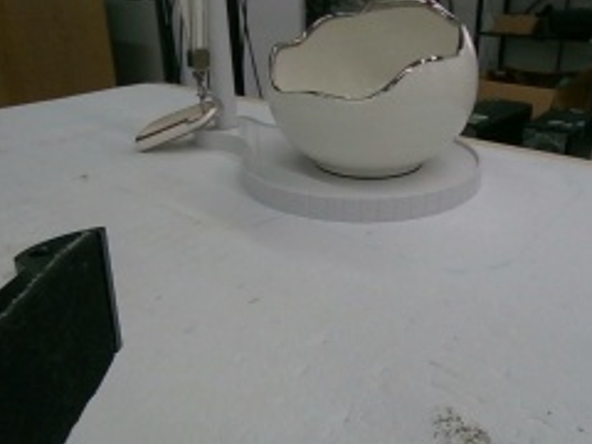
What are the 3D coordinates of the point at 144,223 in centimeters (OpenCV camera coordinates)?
(-9.0, 0.1, 32.3)

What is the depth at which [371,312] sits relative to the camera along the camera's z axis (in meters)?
0.230

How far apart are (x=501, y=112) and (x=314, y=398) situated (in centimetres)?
174.0

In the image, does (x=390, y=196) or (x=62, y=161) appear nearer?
(x=390, y=196)

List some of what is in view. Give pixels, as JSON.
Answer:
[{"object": "bowl", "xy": [373, 80]}]

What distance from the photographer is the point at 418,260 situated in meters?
0.268

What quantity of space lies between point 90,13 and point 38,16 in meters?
0.149

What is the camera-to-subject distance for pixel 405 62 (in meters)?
0.372

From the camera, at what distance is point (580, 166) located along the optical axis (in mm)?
384

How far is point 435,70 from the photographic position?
29.0cm

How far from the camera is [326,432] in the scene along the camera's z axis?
170 millimetres

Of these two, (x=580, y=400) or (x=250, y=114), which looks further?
(x=250, y=114)

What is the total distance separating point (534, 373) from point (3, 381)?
17.8 cm

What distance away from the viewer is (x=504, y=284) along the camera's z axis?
0.801 feet

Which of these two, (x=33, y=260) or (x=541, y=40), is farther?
(x=541, y=40)

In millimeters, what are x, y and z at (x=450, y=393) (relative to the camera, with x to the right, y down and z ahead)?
(53, 59, 183)

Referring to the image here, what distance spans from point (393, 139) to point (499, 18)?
296.3 cm

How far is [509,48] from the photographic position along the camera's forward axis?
299.0 centimetres
